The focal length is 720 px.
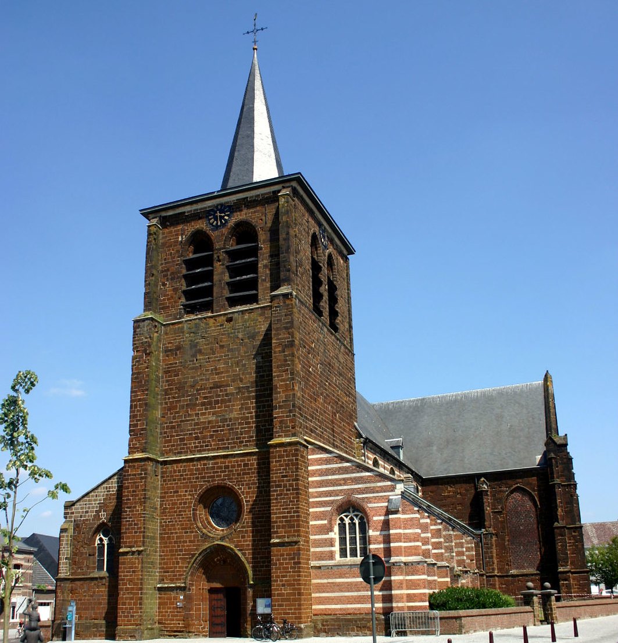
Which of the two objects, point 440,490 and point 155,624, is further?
point 440,490

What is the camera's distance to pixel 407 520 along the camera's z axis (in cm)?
2148

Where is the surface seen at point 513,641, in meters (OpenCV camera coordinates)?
(5.03, 7.89, 17.84)

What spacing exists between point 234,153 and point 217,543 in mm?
15007

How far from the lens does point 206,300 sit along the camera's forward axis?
85.9 feet

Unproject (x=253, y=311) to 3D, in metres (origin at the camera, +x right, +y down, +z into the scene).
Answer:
(-1.91, -0.35, 25.05)

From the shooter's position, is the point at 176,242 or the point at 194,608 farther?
the point at 176,242

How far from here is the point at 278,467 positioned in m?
22.3

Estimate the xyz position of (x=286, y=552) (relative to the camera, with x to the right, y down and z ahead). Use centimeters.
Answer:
(-65, 684, 2142)

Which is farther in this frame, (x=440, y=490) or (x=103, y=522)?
(x=440, y=490)

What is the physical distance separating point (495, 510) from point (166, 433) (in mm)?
20618

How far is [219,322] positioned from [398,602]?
10.9 meters

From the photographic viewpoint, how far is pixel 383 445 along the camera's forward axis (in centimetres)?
3859

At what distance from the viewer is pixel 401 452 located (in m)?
39.3

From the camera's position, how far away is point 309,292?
26.4 m

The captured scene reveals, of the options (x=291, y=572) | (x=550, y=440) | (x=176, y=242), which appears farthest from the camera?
(x=550, y=440)

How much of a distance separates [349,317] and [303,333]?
22.2ft

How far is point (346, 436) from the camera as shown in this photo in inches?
1113

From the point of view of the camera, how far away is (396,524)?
21422 millimetres

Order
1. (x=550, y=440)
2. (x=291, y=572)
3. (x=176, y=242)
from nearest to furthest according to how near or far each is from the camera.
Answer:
(x=291, y=572)
(x=176, y=242)
(x=550, y=440)

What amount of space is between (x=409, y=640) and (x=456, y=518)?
69.5 feet

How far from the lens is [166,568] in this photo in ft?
76.6

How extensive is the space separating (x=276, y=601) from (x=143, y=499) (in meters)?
5.51
